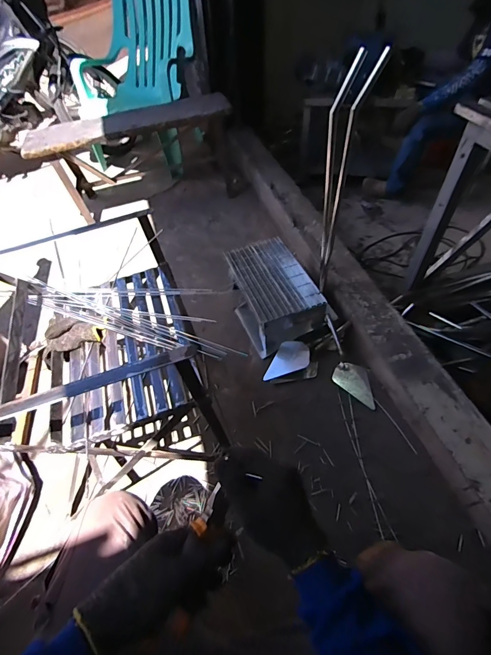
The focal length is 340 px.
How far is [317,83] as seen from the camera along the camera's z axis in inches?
81.40

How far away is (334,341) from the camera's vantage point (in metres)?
1.156

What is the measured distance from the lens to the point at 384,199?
2264 mm

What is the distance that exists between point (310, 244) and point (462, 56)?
57.77 inches

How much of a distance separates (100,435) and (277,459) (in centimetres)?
52.4

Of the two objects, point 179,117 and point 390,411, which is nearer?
point 390,411

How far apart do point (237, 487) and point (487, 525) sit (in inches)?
29.01

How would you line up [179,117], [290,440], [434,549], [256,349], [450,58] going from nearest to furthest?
1. [434,549]
2. [290,440]
3. [256,349]
4. [179,117]
5. [450,58]

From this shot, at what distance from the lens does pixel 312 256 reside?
1.372 m

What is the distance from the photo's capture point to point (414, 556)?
0.417m

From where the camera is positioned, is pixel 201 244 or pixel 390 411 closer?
pixel 390 411

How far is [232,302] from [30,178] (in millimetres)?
1877

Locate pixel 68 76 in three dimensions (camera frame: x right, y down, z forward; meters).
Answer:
(-1.013, -1.437, 1.964)

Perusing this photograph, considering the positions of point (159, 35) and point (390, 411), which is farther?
point (159, 35)

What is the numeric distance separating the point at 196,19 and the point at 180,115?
642 millimetres

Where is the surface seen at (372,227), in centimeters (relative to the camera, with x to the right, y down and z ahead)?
(75.7, -59.5, 204.6)

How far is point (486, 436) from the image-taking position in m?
0.875

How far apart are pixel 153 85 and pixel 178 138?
20.69 inches

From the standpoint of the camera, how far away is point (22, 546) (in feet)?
2.876

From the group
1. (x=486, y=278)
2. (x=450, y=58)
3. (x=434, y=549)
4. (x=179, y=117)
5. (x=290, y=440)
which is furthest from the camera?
(x=450, y=58)

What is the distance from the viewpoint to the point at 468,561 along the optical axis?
2.604 ft

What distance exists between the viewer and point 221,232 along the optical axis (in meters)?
1.707

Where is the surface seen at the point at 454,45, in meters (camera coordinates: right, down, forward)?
(1.123, -1.510, 1.840)
